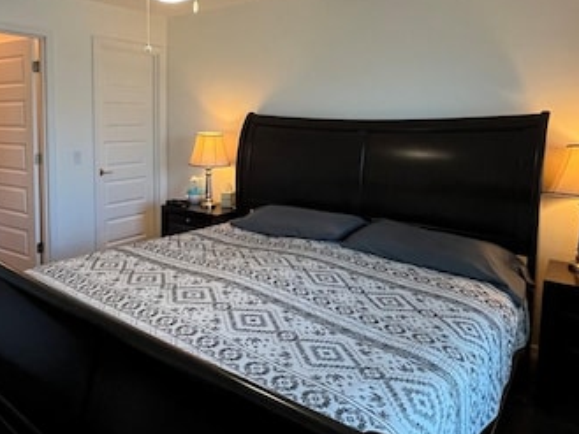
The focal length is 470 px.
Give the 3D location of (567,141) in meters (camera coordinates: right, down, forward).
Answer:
(1.54, -0.46, 2.94)

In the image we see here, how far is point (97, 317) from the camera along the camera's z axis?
1530 mm

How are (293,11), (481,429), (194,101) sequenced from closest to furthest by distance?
(481,429), (293,11), (194,101)

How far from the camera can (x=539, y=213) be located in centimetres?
292

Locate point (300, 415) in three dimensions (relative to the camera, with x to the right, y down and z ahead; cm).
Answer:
(1, 42, 110)

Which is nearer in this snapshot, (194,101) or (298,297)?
(298,297)

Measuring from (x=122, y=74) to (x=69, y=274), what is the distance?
2.53m

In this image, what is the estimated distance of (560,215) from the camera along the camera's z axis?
3.02 meters

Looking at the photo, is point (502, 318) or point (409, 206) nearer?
point (502, 318)

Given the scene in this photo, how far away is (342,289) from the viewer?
2.29 metres

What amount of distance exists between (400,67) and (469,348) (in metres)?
2.12

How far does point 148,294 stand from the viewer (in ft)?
6.69

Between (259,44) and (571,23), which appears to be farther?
(259,44)

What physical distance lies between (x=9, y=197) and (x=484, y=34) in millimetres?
3910

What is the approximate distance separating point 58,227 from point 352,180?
244cm

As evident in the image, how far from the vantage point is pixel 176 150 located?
4.63 meters

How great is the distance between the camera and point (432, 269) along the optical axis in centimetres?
264

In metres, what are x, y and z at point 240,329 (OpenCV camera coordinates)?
(-0.20, 0.40, 1.79)

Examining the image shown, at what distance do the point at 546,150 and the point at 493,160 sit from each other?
299mm

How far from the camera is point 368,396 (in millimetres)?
1435

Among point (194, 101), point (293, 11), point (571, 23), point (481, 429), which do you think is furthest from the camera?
point (194, 101)

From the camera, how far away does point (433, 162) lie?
313cm

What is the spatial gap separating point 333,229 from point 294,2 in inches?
73.9
